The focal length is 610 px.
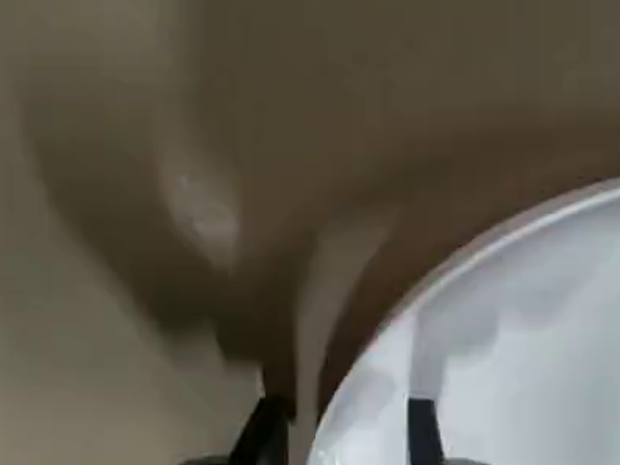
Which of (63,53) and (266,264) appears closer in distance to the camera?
(63,53)

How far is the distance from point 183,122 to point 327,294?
0.169ft

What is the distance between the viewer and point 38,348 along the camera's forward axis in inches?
6.07

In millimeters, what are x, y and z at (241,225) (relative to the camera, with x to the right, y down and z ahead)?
(-15, -2, 139)

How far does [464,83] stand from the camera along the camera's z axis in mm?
123

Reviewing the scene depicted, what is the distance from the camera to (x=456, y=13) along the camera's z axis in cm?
11.7

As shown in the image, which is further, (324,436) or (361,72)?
(324,436)

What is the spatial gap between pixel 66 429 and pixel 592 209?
14.4 centimetres

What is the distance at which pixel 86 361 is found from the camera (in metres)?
0.16

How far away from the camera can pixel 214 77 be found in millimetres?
124

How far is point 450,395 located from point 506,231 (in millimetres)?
50

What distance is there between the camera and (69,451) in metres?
0.17

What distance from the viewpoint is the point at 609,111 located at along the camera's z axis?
125 millimetres

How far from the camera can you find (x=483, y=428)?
0.16 metres

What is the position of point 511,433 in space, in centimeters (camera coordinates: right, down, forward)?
(5.5, 5.5, 16.0)

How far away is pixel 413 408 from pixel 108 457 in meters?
0.09

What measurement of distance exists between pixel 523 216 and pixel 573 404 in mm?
62

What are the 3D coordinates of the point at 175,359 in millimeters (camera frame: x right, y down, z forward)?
(-33, 32, 156)

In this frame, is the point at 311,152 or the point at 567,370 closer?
the point at 311,152

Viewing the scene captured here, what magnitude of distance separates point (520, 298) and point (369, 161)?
0.163ft

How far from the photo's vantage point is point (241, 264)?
0.14 metres
